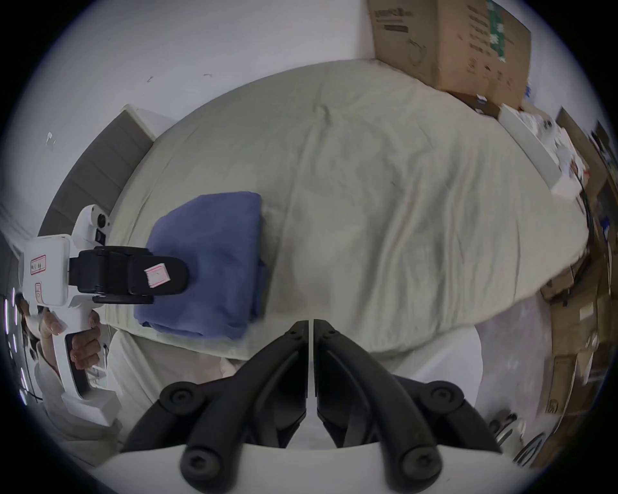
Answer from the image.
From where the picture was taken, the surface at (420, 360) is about 14.2 centimetres away.
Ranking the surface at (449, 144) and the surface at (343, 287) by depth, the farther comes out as the surface at (449, 144).
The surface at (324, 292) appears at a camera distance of 18.5 centimetres.
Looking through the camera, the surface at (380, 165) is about 23.7 centimetres away.
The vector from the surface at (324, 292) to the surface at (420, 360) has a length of 12.8 centimetres.
